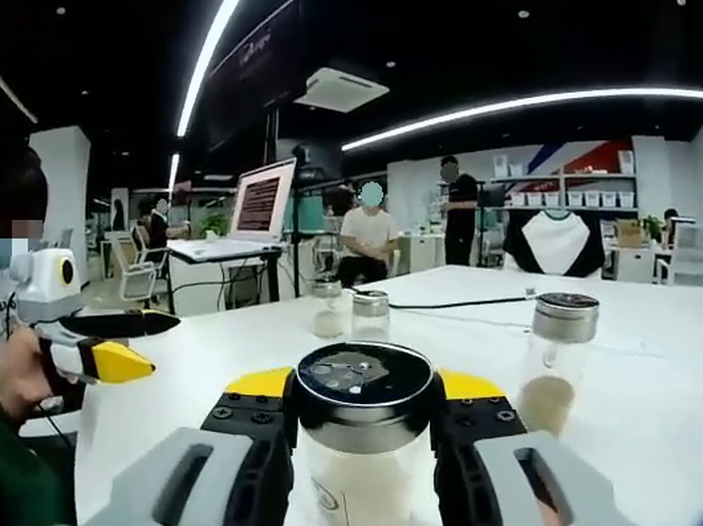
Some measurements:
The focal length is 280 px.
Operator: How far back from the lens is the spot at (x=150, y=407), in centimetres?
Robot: 20.0 centimetres
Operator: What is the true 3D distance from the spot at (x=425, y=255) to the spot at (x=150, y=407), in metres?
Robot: 3.401 metres
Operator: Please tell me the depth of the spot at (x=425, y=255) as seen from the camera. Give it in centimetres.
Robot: 340.3 centimetres
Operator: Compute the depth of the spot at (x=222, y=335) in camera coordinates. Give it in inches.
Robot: 16.1 inches
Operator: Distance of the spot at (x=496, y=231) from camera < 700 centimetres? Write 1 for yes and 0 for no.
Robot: 1
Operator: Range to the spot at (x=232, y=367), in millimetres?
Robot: 313 millimetres
